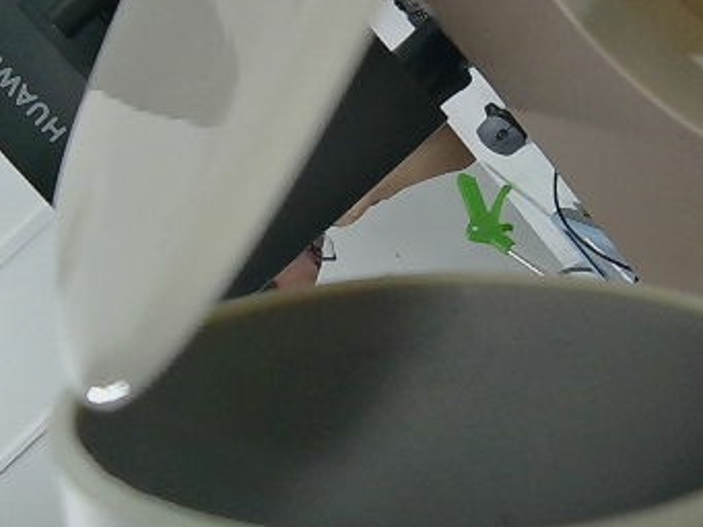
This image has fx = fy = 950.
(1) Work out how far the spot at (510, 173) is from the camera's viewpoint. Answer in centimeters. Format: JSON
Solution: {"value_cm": 145.9}
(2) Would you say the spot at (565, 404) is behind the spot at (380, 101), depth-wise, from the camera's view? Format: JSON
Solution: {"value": false}
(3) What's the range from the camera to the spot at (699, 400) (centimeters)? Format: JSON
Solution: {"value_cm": 12.6}
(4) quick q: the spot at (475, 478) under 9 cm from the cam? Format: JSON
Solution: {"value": false}
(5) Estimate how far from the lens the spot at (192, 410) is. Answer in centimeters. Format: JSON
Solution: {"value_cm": 13.4}
